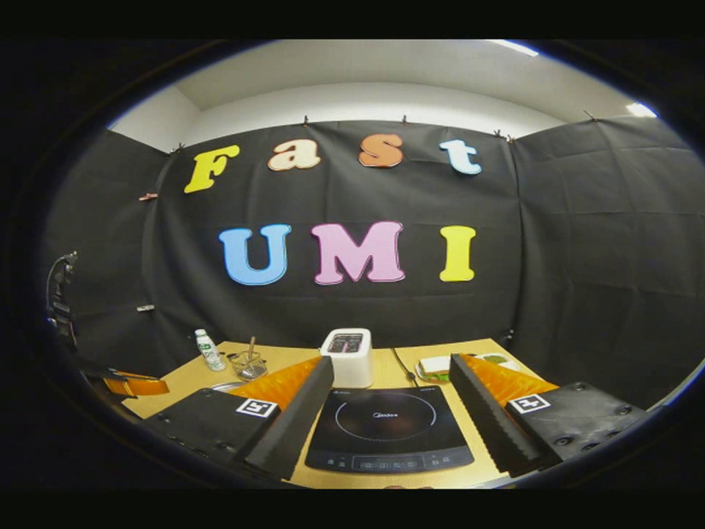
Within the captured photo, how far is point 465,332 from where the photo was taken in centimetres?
88.6

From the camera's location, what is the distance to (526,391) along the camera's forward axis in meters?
0.059

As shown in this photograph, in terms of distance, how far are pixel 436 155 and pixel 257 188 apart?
804mm

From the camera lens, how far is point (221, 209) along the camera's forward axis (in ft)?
2.851

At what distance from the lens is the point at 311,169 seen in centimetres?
85.2

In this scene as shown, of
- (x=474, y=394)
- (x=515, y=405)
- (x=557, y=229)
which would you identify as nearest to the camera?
(x=515, y=405)

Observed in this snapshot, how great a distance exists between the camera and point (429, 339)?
887 millimetres

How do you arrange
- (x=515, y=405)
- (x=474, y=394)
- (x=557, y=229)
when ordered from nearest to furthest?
1. (x=515, y=405)
2. (x=474, y=394)
3. (x=557, y=229)

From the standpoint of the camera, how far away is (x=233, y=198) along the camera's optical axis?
2.880ft

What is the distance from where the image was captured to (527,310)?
2.599 feet

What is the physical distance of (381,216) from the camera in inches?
33.45

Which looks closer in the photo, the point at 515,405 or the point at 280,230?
the point at 515,405

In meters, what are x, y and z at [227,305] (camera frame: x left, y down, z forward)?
(0.621, 0.203, 0.928)

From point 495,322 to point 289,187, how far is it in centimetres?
118.7

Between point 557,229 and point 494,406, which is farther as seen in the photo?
point 557,229

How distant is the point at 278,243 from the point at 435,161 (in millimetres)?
776

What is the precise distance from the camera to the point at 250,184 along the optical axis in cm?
85.9

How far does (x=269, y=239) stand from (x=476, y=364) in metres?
0.905

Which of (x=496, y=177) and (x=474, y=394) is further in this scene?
(x=496, y=177)

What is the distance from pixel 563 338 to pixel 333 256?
1.098m

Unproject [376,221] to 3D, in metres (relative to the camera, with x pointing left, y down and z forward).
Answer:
(-0.088, -0.190, 0.850)

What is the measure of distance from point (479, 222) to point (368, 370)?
80.9 centimetres

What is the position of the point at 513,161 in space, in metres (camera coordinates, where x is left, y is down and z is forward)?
(-0.788, -0.647, 0.781)
